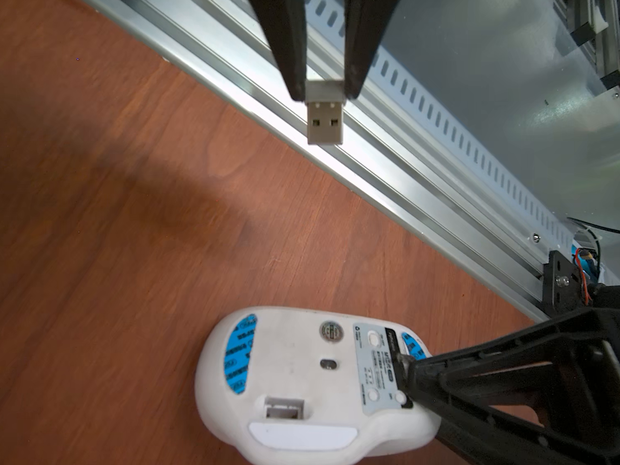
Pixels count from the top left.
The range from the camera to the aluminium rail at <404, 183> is 23 centimeters.
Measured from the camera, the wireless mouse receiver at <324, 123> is 10 centimeters away.
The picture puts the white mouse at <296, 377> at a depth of 12 centimeters.
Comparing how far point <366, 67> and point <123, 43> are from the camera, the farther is point <123, 43>.
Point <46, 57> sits 14 centimeters from the camera.
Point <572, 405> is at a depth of 10 centimeters.
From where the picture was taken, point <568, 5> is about 52 centimeters away.
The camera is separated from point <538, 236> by 29 centimeters.
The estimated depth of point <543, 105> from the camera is 37 centimeters.
